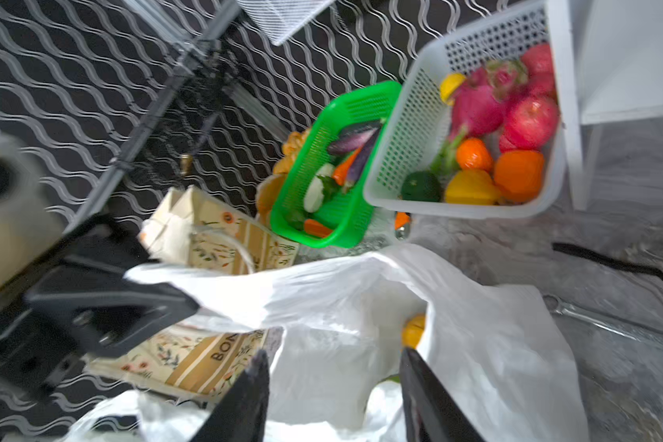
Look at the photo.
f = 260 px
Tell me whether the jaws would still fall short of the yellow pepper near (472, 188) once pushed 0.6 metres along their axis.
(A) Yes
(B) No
B
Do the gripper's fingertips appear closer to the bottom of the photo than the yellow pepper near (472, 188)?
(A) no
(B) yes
B
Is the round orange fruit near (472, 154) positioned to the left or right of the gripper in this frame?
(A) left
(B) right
B
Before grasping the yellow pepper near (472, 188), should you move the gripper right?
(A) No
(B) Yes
B
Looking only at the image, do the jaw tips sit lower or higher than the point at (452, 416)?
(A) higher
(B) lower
A
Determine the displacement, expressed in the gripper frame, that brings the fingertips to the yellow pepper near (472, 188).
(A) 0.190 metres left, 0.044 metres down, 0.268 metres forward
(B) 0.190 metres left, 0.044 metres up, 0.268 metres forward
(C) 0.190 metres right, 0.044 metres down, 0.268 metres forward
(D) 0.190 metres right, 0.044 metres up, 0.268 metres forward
C
